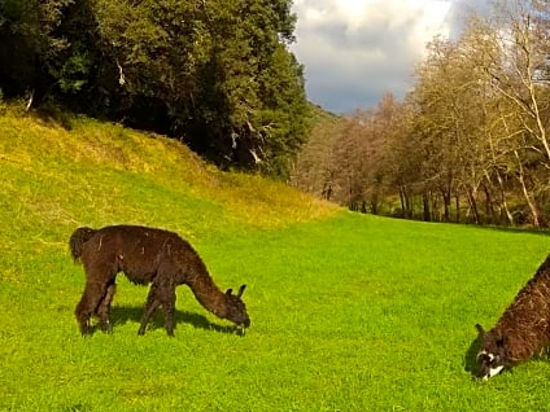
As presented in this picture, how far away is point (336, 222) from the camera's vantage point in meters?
36.5

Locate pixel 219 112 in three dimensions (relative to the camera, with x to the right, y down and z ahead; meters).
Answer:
(-2.99, -5.51, 36.45)

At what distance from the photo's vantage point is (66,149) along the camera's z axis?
27.8 m

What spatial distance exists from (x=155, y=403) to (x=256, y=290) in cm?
771

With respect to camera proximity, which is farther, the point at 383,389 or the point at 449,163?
the point at 449,163

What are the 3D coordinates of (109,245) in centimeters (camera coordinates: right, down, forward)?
(-259, 58, 1079)

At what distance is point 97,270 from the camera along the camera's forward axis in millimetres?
10732

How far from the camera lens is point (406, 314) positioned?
12.4 m

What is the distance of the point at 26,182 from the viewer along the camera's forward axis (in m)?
22.0

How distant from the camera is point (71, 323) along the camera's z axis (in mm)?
11635

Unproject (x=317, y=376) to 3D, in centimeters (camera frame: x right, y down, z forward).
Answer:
(60, 216, 836)

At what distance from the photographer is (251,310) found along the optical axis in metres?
13.0

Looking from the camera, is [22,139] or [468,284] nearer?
[468,284]

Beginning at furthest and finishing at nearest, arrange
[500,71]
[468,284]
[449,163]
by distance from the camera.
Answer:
[449,163] > [500,71] > [468,284]

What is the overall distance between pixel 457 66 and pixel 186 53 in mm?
22506

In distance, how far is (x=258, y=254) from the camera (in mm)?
21375

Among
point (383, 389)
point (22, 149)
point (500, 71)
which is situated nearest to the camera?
point (383, 389)

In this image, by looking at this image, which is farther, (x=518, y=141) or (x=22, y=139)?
(x=518, y=141)

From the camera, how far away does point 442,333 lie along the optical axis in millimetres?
10633

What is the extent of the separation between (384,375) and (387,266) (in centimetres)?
1138

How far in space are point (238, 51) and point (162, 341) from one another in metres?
25.8

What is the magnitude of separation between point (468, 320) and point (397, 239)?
17.6 metres

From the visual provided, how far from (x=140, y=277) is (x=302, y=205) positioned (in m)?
28.0
